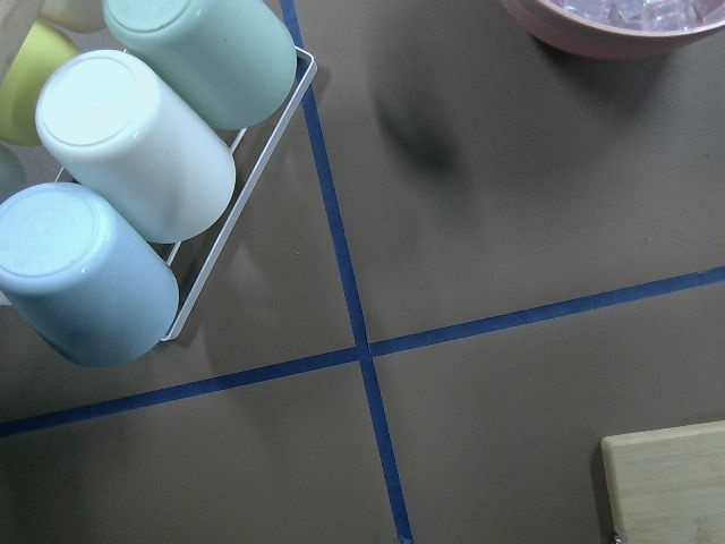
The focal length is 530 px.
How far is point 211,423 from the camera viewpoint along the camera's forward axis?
1.214 ft

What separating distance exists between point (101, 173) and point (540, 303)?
0.900 ft

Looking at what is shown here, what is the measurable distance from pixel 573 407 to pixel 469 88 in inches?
9.02

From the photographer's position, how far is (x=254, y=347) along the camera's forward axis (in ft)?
1.22

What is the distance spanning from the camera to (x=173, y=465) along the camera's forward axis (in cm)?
37.0

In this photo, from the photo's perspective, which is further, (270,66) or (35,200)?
(270,66)

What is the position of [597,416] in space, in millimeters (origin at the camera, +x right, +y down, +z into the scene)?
(155, 94, 349)

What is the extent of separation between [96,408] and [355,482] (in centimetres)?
19.2

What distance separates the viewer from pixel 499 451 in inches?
13.90

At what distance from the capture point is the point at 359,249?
1.212ft

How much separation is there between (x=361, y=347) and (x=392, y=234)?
0.08m

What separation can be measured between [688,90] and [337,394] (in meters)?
0.32

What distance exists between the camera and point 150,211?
0.26 metres

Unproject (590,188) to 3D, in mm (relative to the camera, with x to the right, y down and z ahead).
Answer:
(155, -59, 359)

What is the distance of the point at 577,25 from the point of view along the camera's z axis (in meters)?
0.28

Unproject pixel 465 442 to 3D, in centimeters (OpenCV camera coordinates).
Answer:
(6.9, 11.3, 35.5)

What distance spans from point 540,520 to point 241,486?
0.20 m

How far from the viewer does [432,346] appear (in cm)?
36.1

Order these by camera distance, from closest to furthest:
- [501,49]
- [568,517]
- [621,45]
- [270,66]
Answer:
[270,66]
[621,45]
[568,517]
[501,49]

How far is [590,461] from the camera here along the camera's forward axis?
347 millimetres

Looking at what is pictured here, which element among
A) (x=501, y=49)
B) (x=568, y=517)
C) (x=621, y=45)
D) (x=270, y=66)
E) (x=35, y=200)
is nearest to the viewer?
(x=35, y=200)

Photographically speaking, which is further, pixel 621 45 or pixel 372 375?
pixel 372 375

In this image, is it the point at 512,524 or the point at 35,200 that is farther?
the point at 512,524
